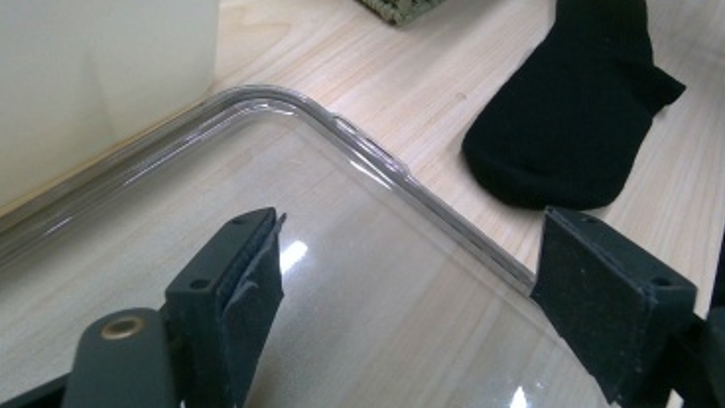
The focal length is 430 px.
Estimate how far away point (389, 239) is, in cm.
16.4
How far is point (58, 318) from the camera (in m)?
0.120
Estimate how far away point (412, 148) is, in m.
0.192
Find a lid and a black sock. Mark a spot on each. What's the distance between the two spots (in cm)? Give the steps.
Lid: at (416, 355), depth ≈ 14.4 cm
Black sock: at (558, 131), depth ≈ 22.0 cm
Gap in the image plane ≈ 12.2 cm
Depth gap = 22.0 - 14.4 = 7.6 cm
Distance = sqrt(gap in the image plane^2 + depth gap^2) = sqrt(12.2^2 + 7.6^2) = 14.4 cm
